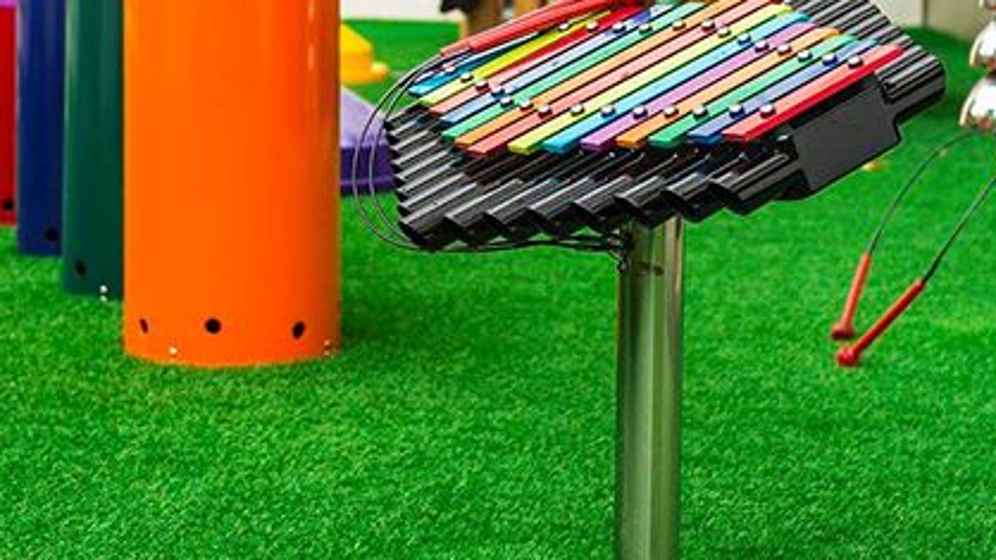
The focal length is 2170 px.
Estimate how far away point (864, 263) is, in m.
4.004
